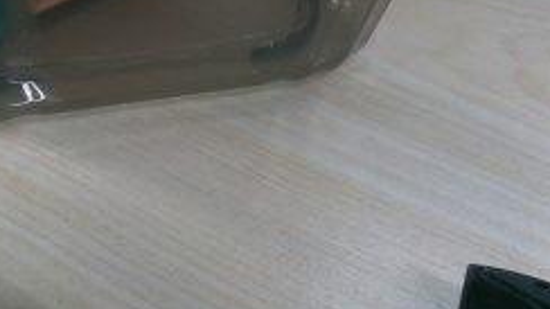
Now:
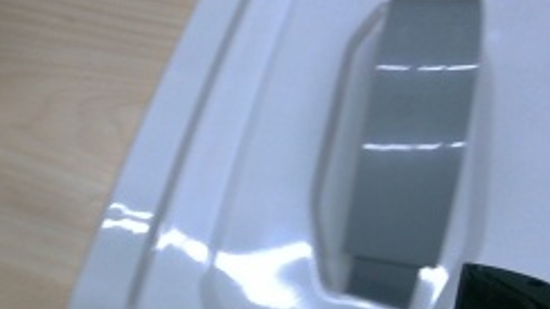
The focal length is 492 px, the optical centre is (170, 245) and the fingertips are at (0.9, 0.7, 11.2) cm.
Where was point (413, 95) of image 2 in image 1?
out of view
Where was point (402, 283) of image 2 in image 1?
out of view
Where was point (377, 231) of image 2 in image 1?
out of view
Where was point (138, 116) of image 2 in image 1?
out of view
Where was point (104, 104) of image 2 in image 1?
[542, 45]
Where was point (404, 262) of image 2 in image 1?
out of view
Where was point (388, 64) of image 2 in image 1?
out of view
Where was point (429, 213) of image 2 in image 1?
out of view
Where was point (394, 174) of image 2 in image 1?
out of view
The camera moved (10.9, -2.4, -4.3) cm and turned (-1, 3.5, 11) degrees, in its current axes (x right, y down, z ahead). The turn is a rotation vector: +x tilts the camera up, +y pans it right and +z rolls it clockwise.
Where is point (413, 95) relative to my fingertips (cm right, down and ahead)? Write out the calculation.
Same point in image 1: out of view, so can't triangulate
Depth ≈ 13.9 cm
Right of the camera = (x − centre x) × depth / focal length = (413 − 170) × 13.9 / 492 = 6.9 cm
Down from the camera = (y − centre y) × depth / focal length = (95 − 245) × 13.9 / 492 = -4.2 cm
From the fingertips = (right, down, depth) − fingertips = (6.9, -4.2, 13.9) − (0.9, 0.7, 11.2) = (6.0, -4.9, 2.7) cm
Between the fingers? no
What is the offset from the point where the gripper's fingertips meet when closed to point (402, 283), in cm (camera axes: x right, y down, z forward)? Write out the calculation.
Same point in image 1: out of view, so can't triangulate
Depth ≈ 13.9 cm
Right of the camera = (x − centre x) × depth / focal length = (402 − 170) × 13.9 / 492 = 6.6 cm
Down from the camera = (y − centre y) × depth / focal length = (283 − 245) × 13.9 / 492 = 1.1 cm
From the fingertips = (right, down, depth) − fingertips = (6.6, 1.1, 13.9) − (0.9, 0.7, 11.2) = (5.7, 0.4, 2.7) cm
Between the fingers? no
